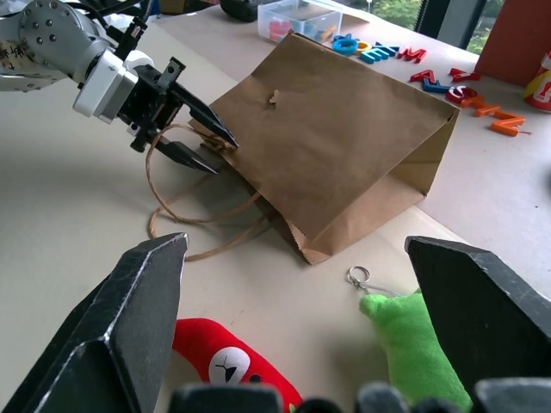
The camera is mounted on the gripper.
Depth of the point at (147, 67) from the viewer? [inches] ~12 in
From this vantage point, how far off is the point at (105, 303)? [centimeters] ~6 cm
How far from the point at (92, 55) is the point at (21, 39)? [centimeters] ~6 cm
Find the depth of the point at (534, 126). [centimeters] ~44 cm
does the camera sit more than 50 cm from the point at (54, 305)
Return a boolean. False
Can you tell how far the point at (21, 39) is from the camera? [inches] ~11 in
